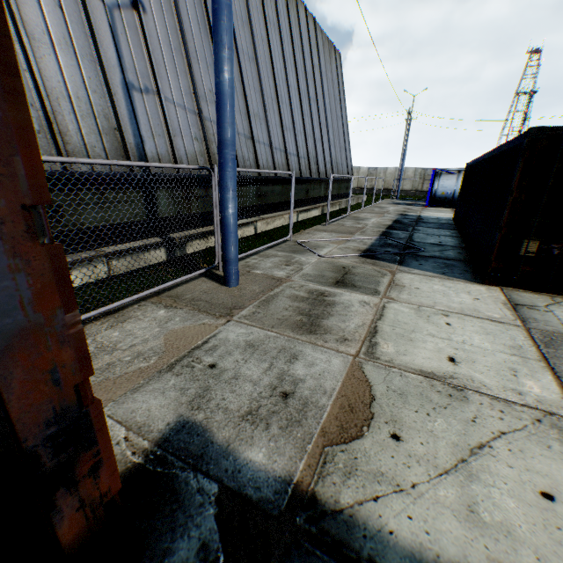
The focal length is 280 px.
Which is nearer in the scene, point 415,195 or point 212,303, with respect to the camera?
point 212,303

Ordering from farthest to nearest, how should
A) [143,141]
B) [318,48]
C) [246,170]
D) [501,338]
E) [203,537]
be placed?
[318,48] → [143,141] → [246,170] → [501,338] → [203,537]

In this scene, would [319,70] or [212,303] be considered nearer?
[212,303]

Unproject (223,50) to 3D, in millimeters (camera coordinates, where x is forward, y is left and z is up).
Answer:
(4160, 865, 3413)

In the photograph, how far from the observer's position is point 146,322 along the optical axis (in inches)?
161

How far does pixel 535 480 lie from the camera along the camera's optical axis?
2086mm

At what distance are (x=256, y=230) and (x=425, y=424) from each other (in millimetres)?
8974

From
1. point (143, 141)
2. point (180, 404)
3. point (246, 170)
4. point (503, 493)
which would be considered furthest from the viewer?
point (143, 141)

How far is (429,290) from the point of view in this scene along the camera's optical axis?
221 inches

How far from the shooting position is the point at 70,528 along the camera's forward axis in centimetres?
124

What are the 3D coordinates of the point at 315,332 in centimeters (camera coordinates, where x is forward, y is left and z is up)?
(397, -48, -73)

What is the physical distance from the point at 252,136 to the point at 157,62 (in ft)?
14.2

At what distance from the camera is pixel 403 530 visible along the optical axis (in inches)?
69.4

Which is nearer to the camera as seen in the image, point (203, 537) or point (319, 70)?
point (203, 537)

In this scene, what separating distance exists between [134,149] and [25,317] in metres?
7.22

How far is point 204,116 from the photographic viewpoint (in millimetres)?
8914

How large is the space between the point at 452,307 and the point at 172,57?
9.51 meters

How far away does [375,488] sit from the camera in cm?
200

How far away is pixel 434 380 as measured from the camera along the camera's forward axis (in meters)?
3.10

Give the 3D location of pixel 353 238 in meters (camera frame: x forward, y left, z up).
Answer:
(10.05, -2.56, 1.52)

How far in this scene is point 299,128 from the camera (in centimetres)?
1530

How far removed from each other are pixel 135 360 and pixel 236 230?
9.13 feet

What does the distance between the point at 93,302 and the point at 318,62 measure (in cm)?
2058
